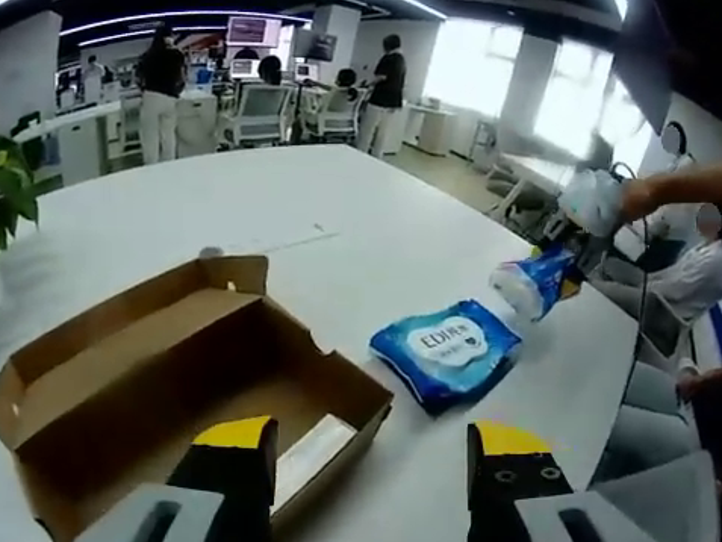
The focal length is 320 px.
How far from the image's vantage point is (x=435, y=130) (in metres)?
4.170

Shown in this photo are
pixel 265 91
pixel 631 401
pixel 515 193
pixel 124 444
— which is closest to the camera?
pixel 124 444

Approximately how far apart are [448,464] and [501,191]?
99.96 inches

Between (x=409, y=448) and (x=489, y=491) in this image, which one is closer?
(x=489, y=491)

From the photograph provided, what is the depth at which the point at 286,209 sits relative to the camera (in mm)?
647

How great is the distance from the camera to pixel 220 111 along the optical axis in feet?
8.426

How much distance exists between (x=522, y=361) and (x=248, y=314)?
364mm

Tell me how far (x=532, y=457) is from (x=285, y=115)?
293.7 centimetres

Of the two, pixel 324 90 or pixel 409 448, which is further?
pixel 324 90

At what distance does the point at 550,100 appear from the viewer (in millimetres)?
3332

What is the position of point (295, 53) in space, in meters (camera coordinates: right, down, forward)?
(-0.729, -2.360, 2.830)

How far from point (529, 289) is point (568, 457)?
0.222 m

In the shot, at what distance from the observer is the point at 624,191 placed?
28.2 centimetres

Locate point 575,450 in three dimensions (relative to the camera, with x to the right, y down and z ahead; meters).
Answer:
(0.262, 0.220, 0.278)

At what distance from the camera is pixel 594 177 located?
284 millimetres

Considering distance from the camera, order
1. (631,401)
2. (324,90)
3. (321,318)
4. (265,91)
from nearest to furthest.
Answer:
(321,318) < (631,401) < (265,91) < (324,90)

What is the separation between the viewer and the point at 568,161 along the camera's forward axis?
11.184 feet

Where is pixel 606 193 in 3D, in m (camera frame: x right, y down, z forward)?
(0.273, -0.089, 0.271)

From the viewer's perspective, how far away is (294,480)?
18.2cm

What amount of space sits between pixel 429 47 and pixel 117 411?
5710mm

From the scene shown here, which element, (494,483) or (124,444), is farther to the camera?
(124,444)

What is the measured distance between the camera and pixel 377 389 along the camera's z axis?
0.783ft

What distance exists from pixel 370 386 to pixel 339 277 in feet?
0.863
